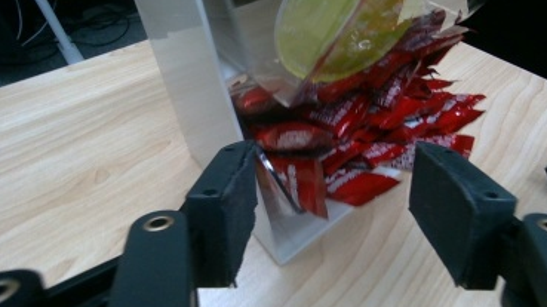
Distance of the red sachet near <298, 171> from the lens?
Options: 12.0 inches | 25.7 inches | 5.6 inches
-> 5.6 inches
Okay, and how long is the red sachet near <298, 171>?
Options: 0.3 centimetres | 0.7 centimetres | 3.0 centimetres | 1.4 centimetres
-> 3.0 centimetres
